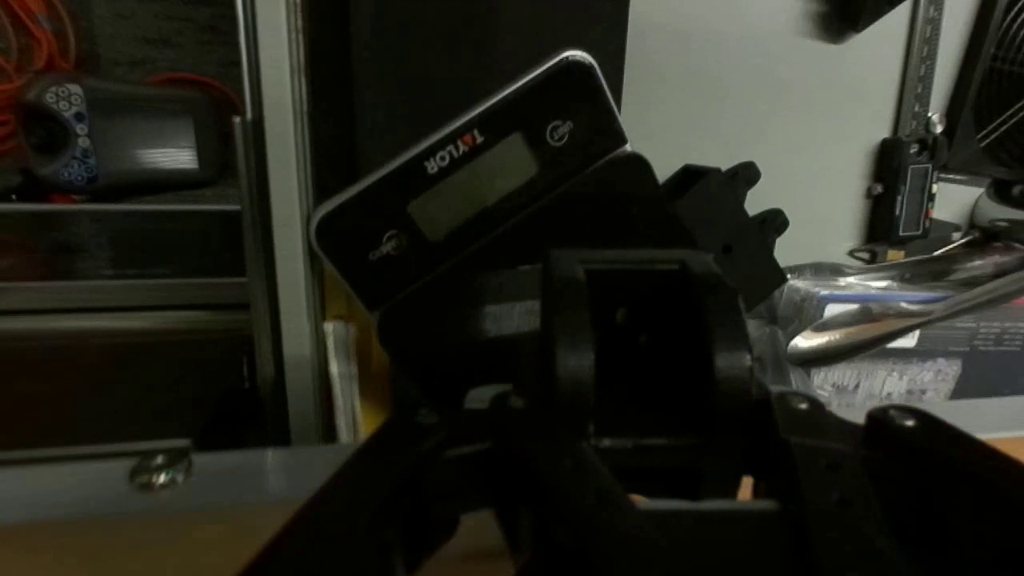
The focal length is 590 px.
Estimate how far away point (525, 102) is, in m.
0.255
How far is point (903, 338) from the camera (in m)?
0.337
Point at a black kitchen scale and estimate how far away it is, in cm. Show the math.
Position in the image: (528, 182)
Edge pixels: (355, 294), (629, 146)
Apparent span = √((629 − 355)² + (294 − 146)²) = 311 px
True span ≈ 14.2 cm
Depth = focal length × true span / apparent span = 590 × 14.2 / 311 = 26.9 cm
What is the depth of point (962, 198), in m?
0.354
